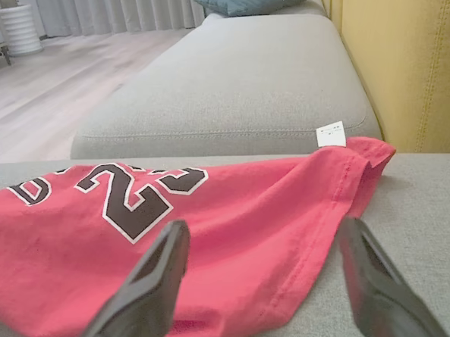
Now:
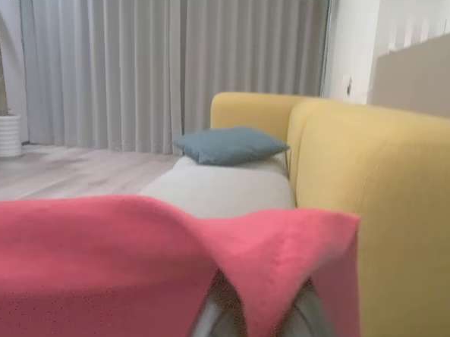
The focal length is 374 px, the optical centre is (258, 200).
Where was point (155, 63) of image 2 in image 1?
out of view
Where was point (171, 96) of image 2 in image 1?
out of view
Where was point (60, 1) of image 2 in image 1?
out of view
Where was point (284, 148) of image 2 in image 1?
out of view
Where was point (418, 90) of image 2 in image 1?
out of view
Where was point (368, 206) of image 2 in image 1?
out of view
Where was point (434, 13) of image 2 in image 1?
out of view
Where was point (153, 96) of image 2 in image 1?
out of view
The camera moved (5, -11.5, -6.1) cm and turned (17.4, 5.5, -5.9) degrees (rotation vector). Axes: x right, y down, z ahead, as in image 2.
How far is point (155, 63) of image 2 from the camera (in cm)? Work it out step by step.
In image 1: out of view, so can't triangulate
Depth ≈ 369.3 cm
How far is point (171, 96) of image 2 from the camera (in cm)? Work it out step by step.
In image 1: out of view, so can't triangulate
Depth ≈ 376.7 cm
